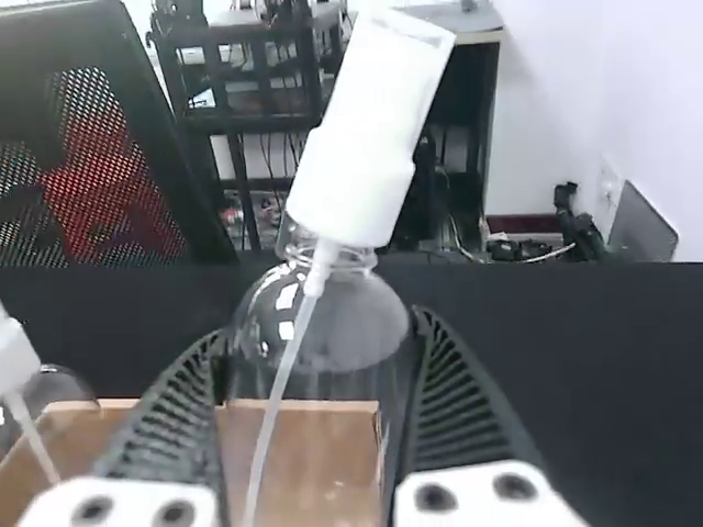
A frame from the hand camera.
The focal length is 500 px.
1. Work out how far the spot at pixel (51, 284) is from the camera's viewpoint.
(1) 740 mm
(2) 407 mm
2
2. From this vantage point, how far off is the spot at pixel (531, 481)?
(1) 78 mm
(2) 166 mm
1
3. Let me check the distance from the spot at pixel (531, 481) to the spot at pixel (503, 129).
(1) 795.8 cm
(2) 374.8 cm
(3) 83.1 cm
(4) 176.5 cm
4
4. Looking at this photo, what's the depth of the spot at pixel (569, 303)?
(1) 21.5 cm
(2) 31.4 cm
2
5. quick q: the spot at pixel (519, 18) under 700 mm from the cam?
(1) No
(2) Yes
1
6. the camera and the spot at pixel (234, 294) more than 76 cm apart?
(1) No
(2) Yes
1
